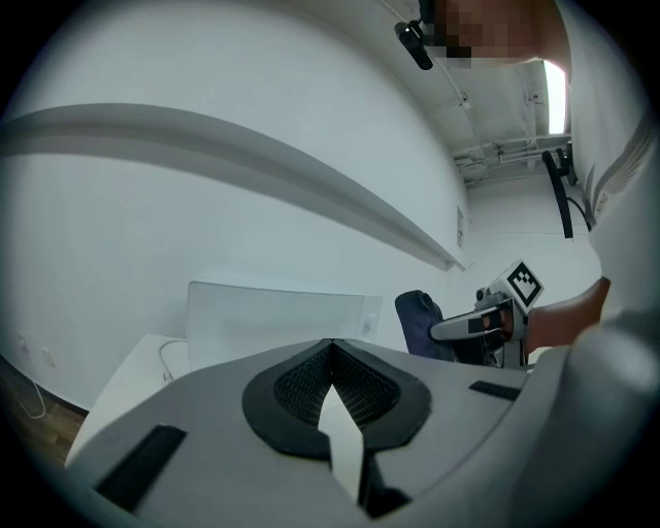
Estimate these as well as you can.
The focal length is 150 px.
In this picture, how far from the camera is pixel column 398, row 249 in inches? Tell me briefly. About 45.8 inches.
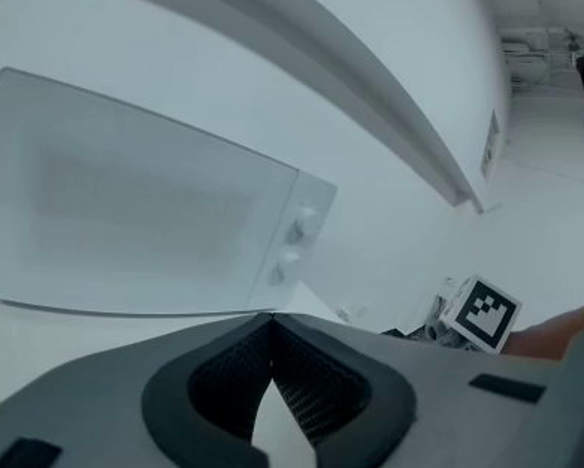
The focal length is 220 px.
In this picture, how far from the camera is pixel column 281, row 17 in inches? Tell me briefly. About 20.5 inches.
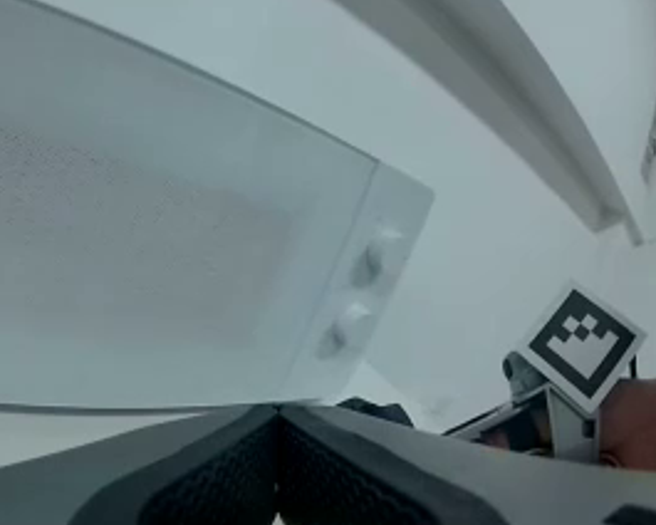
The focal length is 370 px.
In this picture, how far from the camera is pixel column 461, row 234 in inches? Tell me briefly. About 43.9 inches.
